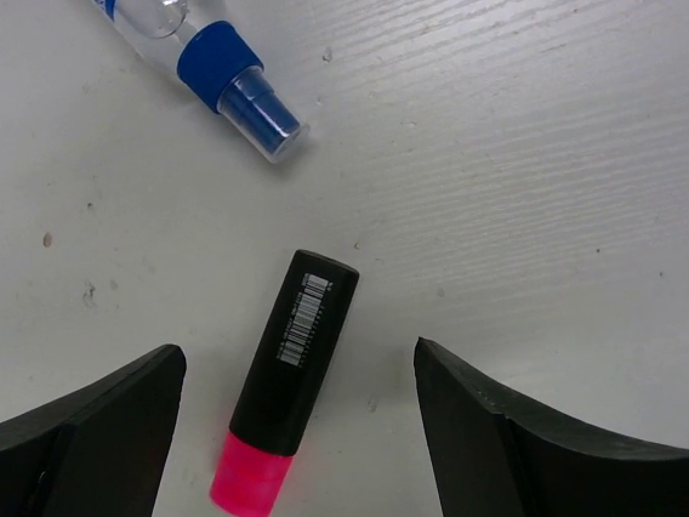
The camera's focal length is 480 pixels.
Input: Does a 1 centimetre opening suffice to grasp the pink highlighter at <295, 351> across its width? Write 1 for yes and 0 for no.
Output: 0
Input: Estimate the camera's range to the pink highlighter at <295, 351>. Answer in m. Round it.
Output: 0.17 metres.
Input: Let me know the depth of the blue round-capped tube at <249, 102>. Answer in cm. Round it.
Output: 14 centimetres.
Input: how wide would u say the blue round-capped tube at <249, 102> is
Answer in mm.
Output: 15 millimetres.
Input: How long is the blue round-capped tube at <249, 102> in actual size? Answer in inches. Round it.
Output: 1 inch.
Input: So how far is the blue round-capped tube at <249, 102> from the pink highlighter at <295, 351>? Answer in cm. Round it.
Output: 8 centimetres.
